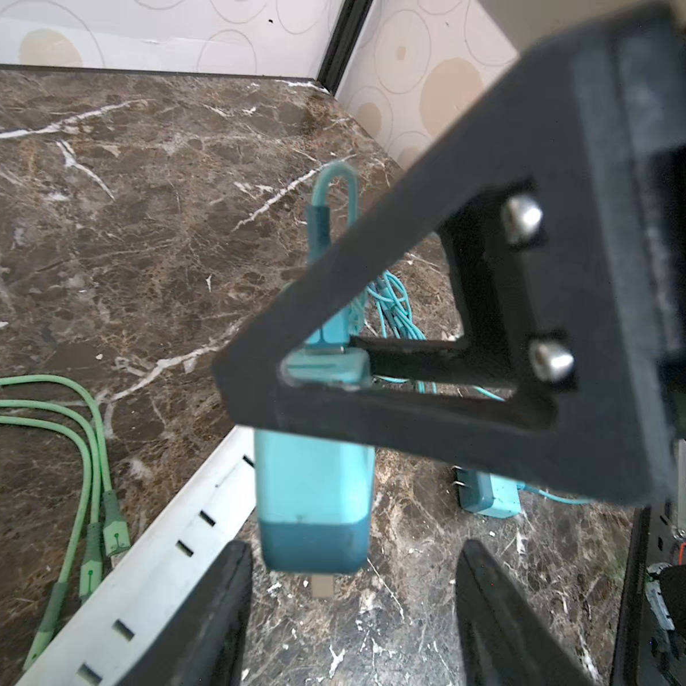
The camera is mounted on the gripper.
The mint green plug seen at <115, 530> has a depth from the camera of 20 centimetres.
Relative to my fingers, the white power strip is on my left.
Relative to the end effector, the mint green plug seen at <115, 530> falls on the left.
From the lens, the white power strip is about 13 centimetres away.
